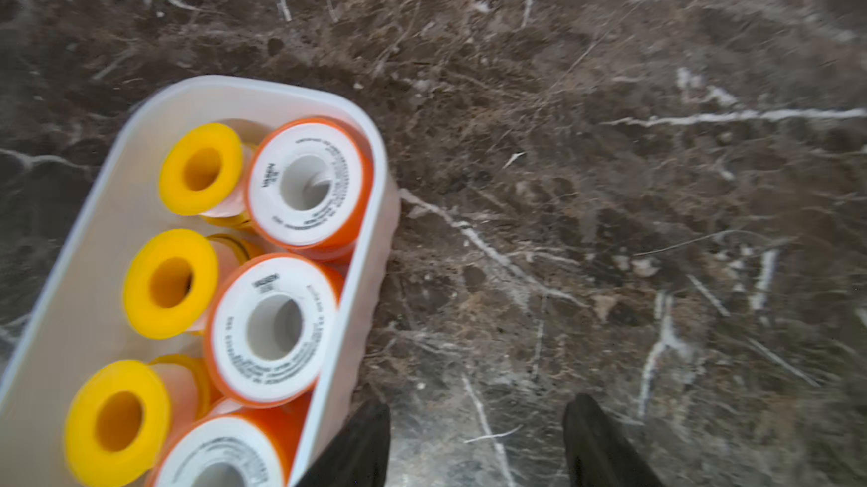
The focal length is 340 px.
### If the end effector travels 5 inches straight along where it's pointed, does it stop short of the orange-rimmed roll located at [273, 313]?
No

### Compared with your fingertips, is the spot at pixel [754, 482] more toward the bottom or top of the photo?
Bottom

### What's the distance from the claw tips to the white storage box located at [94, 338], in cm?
27.5 centimetres

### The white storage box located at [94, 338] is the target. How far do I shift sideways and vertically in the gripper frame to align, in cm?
Left by 24.7 centimetres, then down by 7.0 centimetres

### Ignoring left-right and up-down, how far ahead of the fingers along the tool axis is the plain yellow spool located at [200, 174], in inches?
5.7 inches

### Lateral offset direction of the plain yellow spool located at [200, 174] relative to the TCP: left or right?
Left

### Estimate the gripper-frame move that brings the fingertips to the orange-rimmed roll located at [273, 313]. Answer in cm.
Left by 11.4 centimetres, then down by 3.7 centimetres, then forward by 8.2 centimetres

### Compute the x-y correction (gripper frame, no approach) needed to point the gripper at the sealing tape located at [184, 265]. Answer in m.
Left by 0.177 metres, then down by 0.023 metres

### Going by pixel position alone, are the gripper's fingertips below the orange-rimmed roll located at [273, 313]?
Yes

